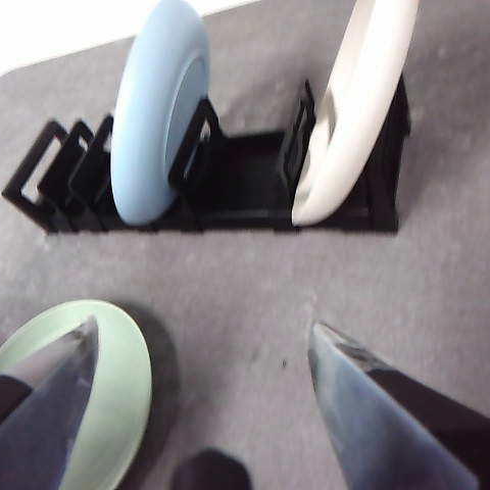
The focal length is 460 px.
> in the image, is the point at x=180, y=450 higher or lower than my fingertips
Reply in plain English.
The point at x=180, y=450 is lower in the image.
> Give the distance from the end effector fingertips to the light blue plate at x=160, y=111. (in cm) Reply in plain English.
That's about 23.7 centimeters.
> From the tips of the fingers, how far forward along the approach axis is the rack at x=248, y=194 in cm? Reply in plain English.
About 31.6 centimeters, forward only.
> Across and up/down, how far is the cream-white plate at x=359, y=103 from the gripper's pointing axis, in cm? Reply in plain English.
Go 8.2 centimeters right and 5.3 centimeters up.
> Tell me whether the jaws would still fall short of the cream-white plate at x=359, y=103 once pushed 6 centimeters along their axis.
yes
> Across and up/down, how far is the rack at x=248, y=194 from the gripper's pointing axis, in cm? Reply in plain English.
You'd move 4.4 centimeters right and 4.4 centimeters down.
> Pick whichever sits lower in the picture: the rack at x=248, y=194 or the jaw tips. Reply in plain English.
The jaw tips are lower in the picture.
